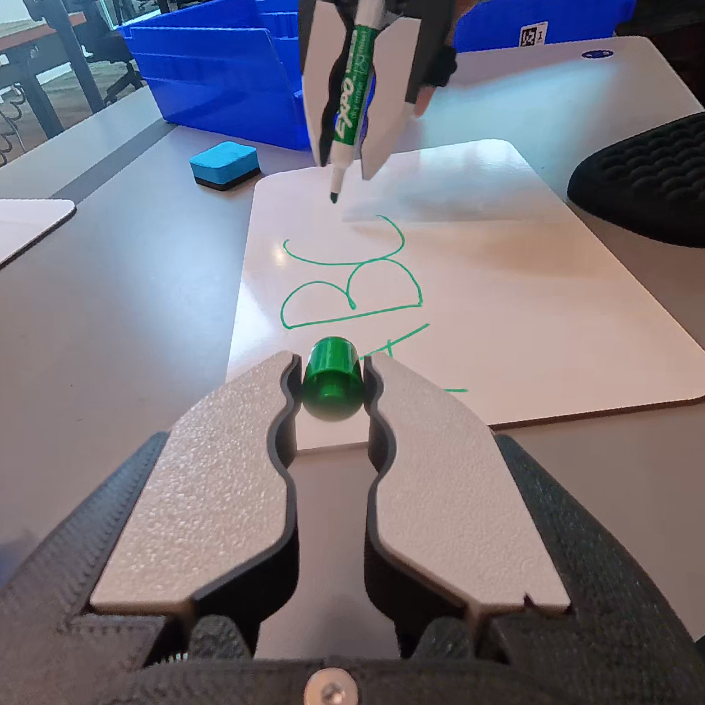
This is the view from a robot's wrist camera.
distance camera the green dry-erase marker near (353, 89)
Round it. 12 in
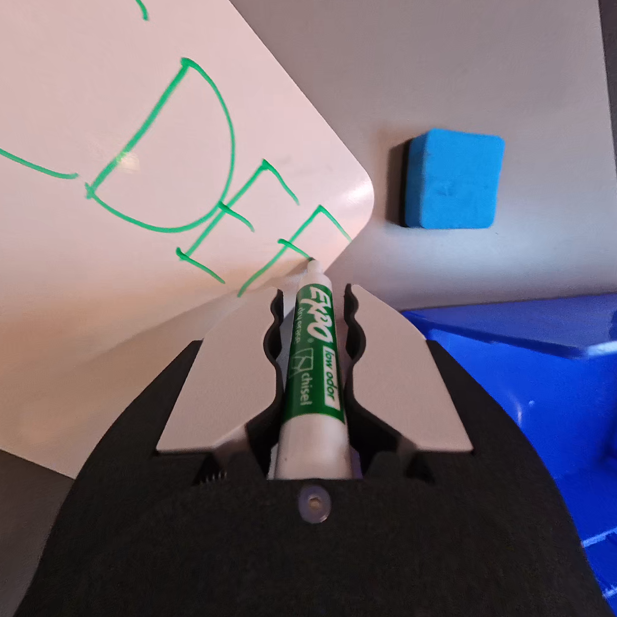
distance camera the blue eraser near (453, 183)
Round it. 6 in
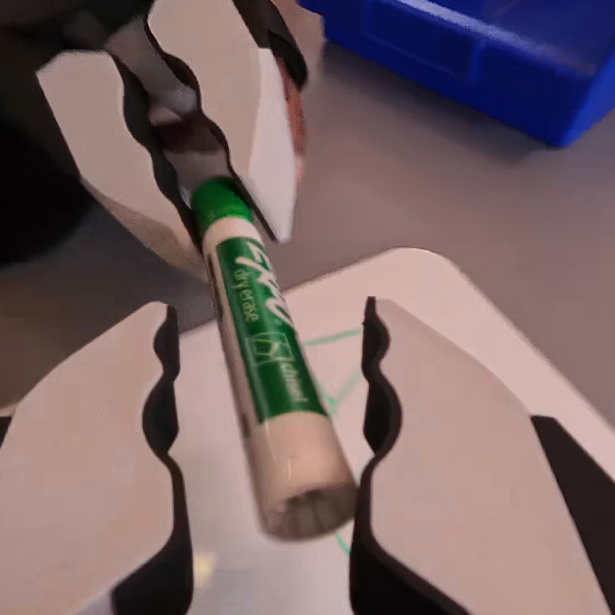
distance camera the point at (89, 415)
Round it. 4 in
